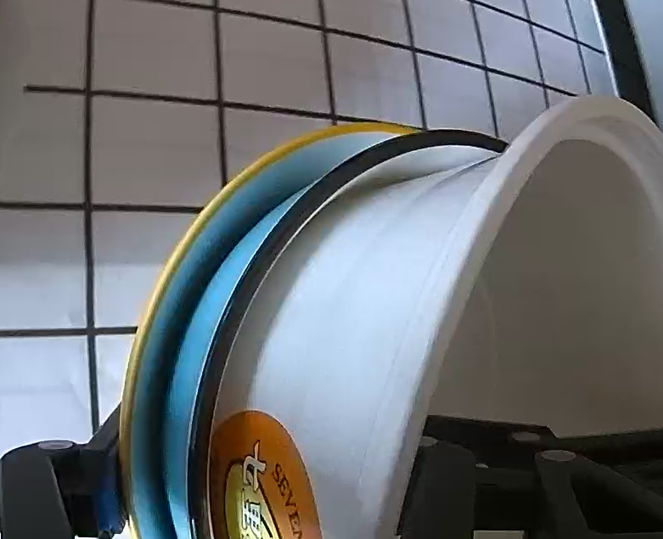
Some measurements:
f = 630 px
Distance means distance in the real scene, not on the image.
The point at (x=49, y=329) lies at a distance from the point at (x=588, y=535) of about 154 millimeters.
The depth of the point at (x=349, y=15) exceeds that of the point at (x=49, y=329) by 84 millimeters.
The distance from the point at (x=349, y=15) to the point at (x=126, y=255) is 143 millimeters.
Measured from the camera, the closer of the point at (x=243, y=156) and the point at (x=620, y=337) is the point at (x=620, y=337).
